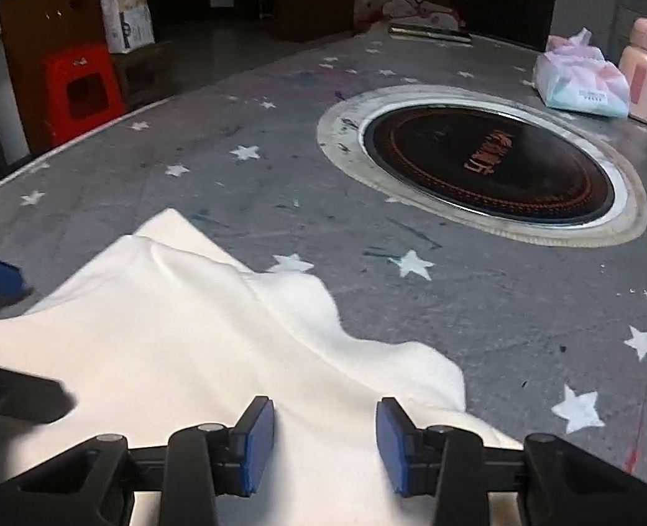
Let me check the distance from point (374, 249) to point (102, 277). Use centimetres. Leave out the unit.
15.4
Does point (106, 287) appear deeper in the image than point (10, 167)? (Y/N)
N
Relative to the camera, is point (69, 17) nearer than point (614, 302)? (Y/N)
N
point (102, 277) further from lens than point (374, 249)
(Y/N)
N
What's the camera's distance to point (523, 380), in centimetres? Leave out the unit.
20.0
